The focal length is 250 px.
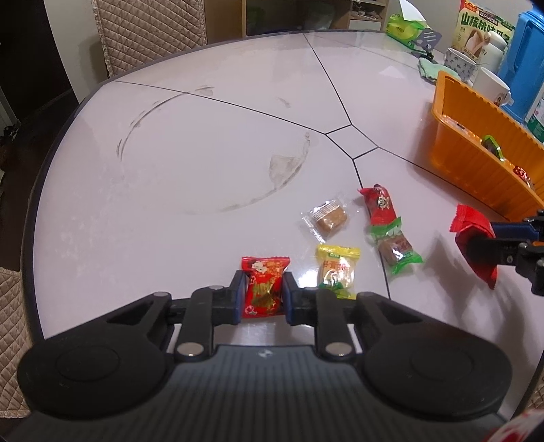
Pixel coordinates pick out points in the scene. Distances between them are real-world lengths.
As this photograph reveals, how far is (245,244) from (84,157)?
0.231 metres

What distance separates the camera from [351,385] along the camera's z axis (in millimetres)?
46

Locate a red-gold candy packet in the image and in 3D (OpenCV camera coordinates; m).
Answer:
[264, 286], at (0.000, 0.043, 0.150)

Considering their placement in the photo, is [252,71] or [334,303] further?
[252,71]

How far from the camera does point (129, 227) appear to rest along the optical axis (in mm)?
198

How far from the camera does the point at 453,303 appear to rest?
0.539 feet

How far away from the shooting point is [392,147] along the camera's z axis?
0.263 meters

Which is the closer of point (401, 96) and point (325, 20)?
point (401, 96)

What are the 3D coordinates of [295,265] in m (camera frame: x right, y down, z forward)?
(0.023, 0.037, 0.184)

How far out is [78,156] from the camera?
0.818ft

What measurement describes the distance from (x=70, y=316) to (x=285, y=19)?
158.5 cm

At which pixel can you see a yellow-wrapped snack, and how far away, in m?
(336, 268), 0.171 m

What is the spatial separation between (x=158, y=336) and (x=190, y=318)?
0.014 metres

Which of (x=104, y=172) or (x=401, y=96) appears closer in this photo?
(x=104, y=172)

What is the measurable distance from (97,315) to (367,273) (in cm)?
21.4

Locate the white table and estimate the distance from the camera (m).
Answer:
[203, 163], 0.238 m

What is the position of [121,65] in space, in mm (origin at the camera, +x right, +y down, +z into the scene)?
(-571, -591, 755)

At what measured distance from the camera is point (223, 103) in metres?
0.297

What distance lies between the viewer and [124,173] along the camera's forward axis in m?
0.231

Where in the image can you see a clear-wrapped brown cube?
(328,216)

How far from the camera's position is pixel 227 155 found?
0.799 feet
